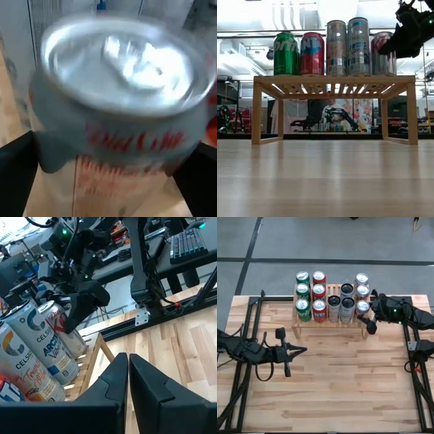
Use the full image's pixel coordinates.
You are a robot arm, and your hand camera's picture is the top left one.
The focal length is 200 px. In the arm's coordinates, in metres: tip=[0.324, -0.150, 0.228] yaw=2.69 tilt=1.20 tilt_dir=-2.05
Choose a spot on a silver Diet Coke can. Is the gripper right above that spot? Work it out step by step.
Silver Diet Coke can: at (122, 120)
Spot straight below the gripper: (106, 139)
Gap right in the image: about -0.003 m
Gap up in the image: about -0.029 m (measured parallel to the ground, though from here the point appears above the landing spot)
Image right, in the arm's axes = (cos(yaw), sin(yaw)) = (cos(2.69), sin(2.69)) = (-0.900, 0.436)
Image up, in the arm's axes = (-sin(yaw), cos(yaw)) = (-0.436, -0.900)
Move = gap right * image right + gap up * image up = -0.003 * (-0.900, 0.436) + (-0.029) * (-0.436, -0.900) = (0.015, 0.025) m
New position = tip + move = (0.324, -0.150) + (0.015, 0.025) = (0.339, -0.125) m
Length of the move = sqrt(0.015^2 + 0.025^2) = 0.029 m
Lined up (within 0.02 m)? 0.029 >= 0.02, so no
